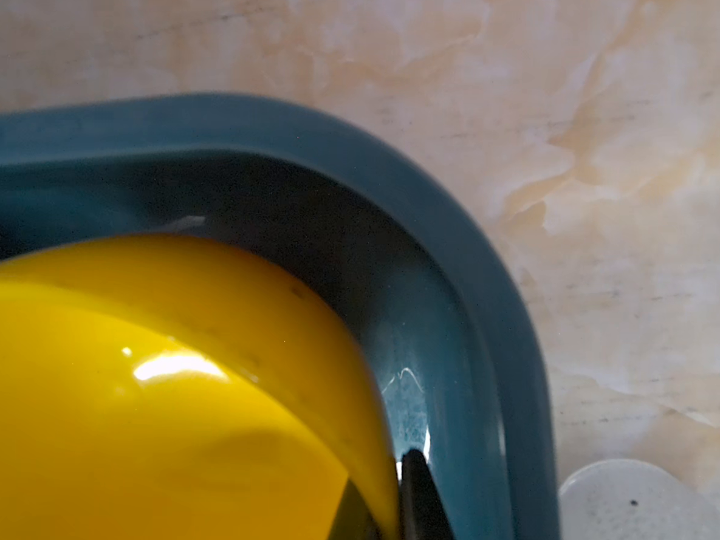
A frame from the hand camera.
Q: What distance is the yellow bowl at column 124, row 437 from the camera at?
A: Roughly 12.6 centimetres
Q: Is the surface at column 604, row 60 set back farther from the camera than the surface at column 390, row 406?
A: No
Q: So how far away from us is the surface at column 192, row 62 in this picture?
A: Roughly 13.2 centimetres
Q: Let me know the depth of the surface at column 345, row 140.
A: Roughly 5.7 centimetres
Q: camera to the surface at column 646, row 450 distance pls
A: Roughly 13.5 centimetres
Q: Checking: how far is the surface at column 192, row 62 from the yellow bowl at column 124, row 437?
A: Roughly 10.8 centimetres
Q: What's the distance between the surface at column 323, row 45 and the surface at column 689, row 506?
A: Roughly 16.5 centimetres
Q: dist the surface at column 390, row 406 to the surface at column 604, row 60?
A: Roughly 12.1 centimetres
